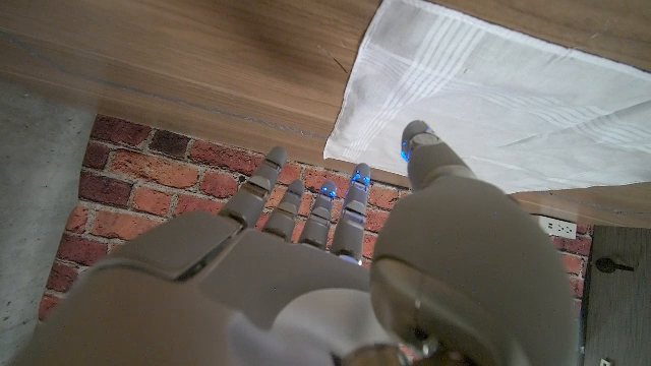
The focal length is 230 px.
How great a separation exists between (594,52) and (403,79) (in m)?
0.113

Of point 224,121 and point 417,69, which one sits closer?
point 417,69

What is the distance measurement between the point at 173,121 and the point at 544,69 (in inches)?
23.12

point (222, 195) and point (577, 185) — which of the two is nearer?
point (577, 185)

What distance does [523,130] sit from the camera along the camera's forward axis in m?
0.234

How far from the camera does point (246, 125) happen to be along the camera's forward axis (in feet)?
1.346

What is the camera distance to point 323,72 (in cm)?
20.8

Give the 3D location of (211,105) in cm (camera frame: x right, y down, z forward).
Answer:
(-18.1, -12.1, 34.5)

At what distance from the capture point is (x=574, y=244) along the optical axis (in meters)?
0.791

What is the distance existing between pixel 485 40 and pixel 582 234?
104.9 cm

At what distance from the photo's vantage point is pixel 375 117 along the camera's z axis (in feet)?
0.880

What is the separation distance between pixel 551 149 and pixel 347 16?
0.920ft

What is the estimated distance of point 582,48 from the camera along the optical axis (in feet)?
0.440

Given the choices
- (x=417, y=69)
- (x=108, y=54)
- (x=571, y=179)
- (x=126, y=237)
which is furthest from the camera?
(x=126, y=237)

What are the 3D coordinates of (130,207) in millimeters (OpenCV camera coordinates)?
(-489, 39, 555)

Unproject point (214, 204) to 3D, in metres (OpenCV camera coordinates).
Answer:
(-0.303, 0.034, 0.593)

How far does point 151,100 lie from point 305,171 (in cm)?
36.1

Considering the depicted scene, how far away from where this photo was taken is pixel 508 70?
6.37 inches

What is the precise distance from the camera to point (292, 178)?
0.632 meters

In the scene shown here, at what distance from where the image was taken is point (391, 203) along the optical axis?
0.685 m

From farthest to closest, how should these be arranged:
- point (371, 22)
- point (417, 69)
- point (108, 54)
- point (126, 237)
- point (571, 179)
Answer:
1. point (126, 237)
2. point (571, 179)
3. point (108, 54)
4. point (417, 69)
5. point (371, 22)

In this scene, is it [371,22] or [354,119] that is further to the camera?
[354,119]

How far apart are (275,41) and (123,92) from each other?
346 millimetres
